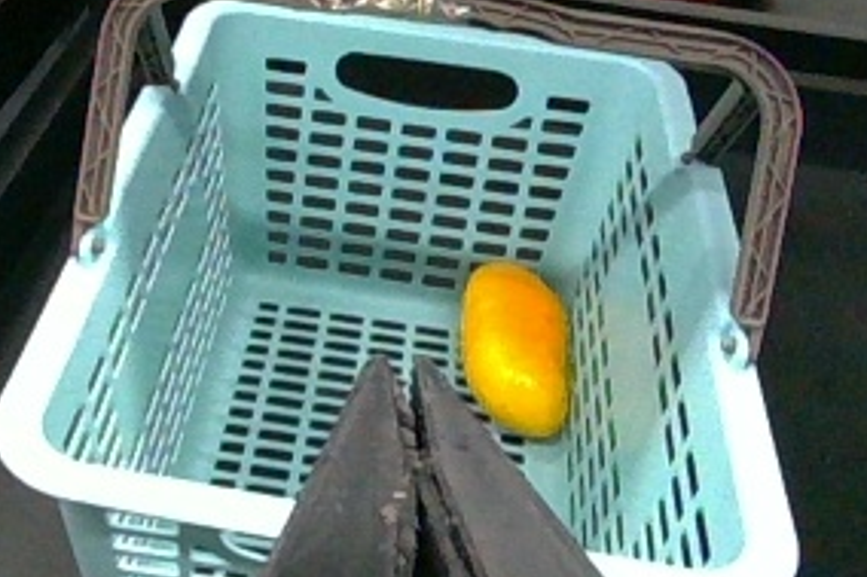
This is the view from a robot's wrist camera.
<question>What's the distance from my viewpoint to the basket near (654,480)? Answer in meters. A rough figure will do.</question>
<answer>approx. 0.52 m</answer>
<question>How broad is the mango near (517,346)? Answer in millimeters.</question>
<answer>approx. 63 mm</answer>
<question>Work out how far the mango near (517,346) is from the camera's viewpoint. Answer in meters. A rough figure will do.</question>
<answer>approx. 0.70 m</answer>
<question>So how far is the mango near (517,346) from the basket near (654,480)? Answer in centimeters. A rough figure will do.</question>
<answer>approx. 18 cm</answer>
